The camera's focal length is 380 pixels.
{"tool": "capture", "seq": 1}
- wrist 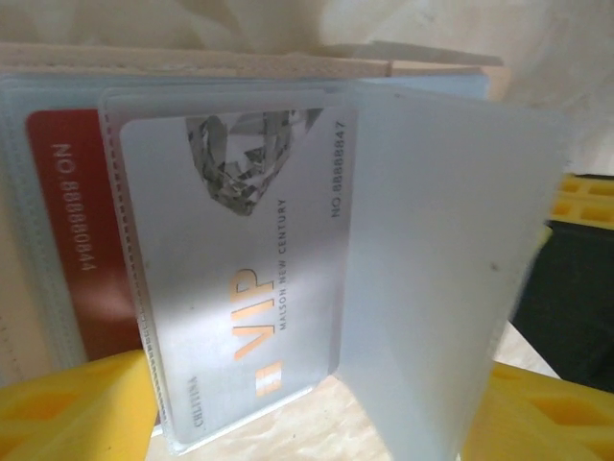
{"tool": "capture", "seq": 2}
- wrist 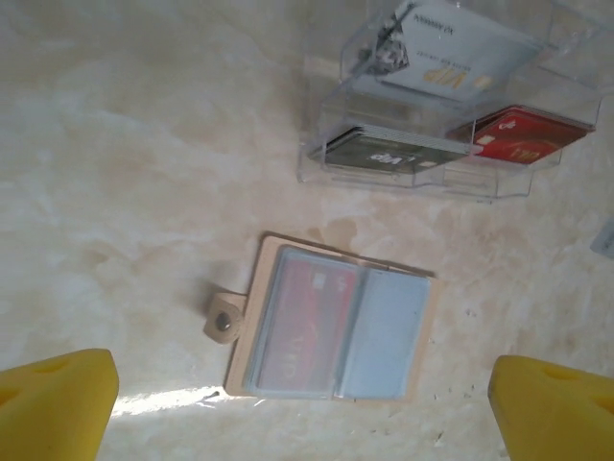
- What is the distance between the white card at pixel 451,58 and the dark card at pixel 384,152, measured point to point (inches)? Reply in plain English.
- About 2.4 inches, straight-line.
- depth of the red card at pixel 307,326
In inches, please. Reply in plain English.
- 9.9 inches or so.
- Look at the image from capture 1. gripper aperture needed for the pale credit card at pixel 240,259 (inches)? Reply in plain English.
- 2.3 inches wide.
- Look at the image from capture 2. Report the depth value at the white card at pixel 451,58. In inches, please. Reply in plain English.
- 7.7 inches or so.
